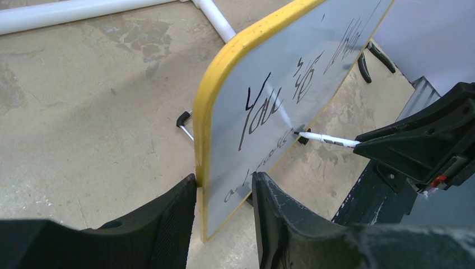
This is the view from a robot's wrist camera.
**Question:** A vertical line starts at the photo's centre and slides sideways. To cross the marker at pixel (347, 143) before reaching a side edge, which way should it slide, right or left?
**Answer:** right

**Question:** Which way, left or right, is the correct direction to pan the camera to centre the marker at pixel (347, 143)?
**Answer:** right

